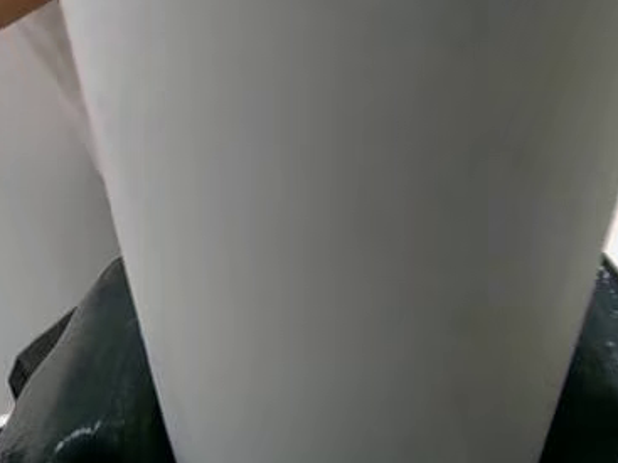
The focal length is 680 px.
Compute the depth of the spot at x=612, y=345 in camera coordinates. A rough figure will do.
About 65 mm
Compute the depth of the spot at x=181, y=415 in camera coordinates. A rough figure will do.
About 61 mm
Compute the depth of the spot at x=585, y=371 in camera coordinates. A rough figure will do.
About 64 mm
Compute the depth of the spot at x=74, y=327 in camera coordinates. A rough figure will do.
About 68 mm
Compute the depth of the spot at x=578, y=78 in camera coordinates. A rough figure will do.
About 58 mm
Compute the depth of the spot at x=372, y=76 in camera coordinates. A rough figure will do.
About 55 mm
